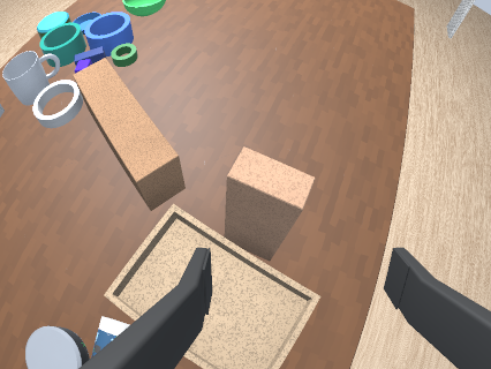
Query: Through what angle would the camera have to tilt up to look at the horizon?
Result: 63°.
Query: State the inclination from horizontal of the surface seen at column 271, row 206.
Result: 90°.
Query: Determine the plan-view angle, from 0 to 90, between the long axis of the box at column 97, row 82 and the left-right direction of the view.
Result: 51°.
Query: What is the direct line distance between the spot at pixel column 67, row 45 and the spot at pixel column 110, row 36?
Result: 9.3 centimetres.
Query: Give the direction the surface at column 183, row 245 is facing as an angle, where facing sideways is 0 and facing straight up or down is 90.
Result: 90°.
